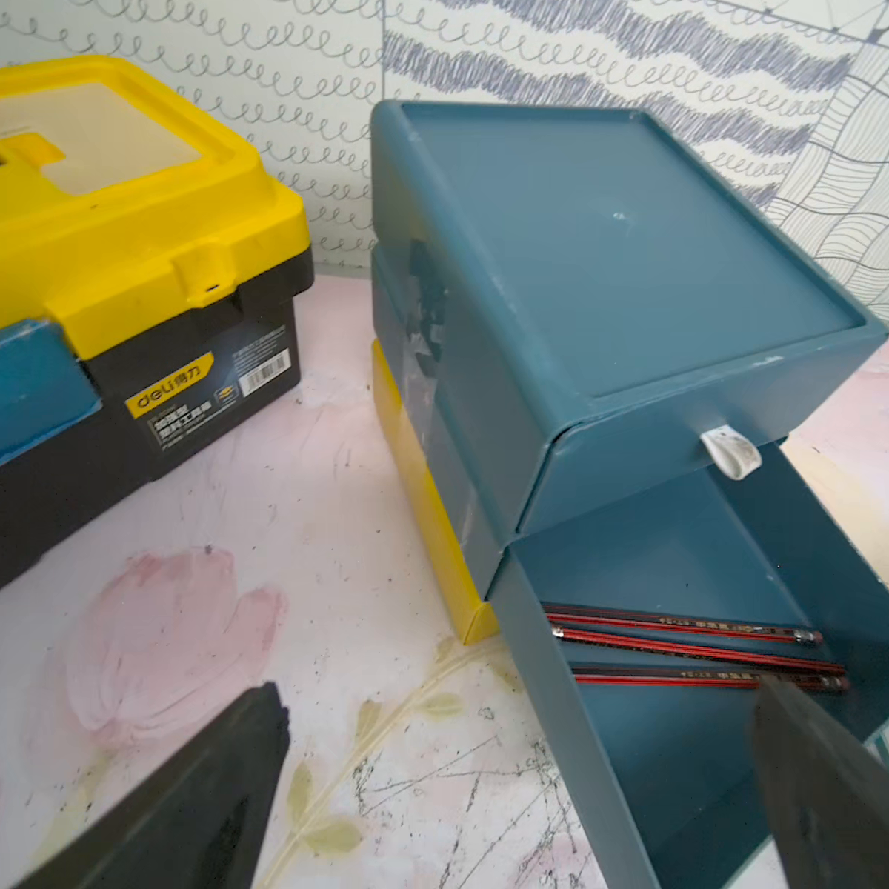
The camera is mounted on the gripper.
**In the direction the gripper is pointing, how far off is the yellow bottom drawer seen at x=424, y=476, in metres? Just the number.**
0.203

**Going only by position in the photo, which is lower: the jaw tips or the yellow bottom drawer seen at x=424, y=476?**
the jaw tips

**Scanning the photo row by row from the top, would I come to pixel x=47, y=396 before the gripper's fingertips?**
yes

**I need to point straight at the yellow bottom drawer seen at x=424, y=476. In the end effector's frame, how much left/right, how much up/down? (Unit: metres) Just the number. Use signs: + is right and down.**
[-0.058, 0.075]

